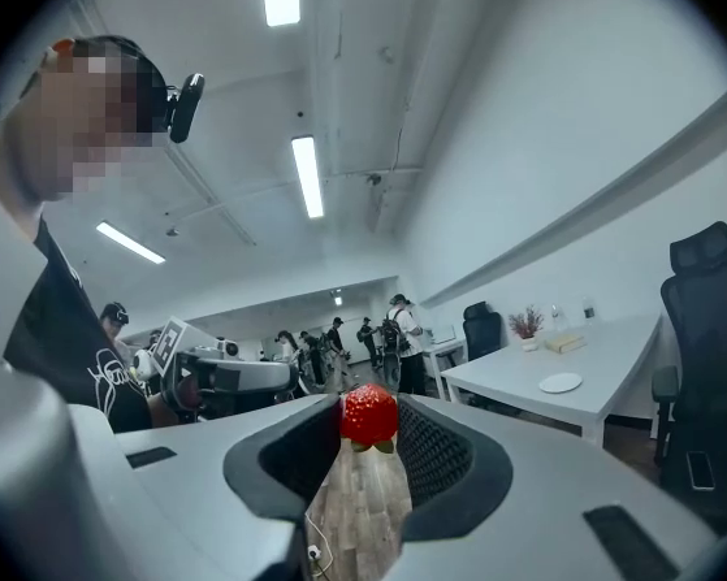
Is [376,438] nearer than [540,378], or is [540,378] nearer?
[376,438]

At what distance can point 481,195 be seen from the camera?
1500 mm

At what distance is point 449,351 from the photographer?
207.2 cm

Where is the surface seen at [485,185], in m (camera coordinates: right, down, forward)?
(1.036, -0.921, 1.423)

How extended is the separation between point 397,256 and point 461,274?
5.925 feet

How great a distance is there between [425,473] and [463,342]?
2.656 meters

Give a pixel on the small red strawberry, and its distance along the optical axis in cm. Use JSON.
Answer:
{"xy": [368, 417], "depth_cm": 9.3}

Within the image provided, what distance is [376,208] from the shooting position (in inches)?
126.85

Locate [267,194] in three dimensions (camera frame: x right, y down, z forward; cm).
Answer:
(-136.4, -137.4, 252.4)

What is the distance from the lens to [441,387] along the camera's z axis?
7.124ft

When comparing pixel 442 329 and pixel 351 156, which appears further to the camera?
pixel 442 329

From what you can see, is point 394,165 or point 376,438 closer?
point 376,438

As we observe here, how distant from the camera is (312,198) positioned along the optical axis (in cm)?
221.5

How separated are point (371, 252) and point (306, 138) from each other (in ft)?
8.012

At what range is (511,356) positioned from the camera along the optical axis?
972mm

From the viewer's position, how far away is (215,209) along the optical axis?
253.3 centimetres

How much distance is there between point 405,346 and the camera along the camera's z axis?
244.6 centimetres

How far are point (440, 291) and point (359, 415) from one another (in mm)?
2740
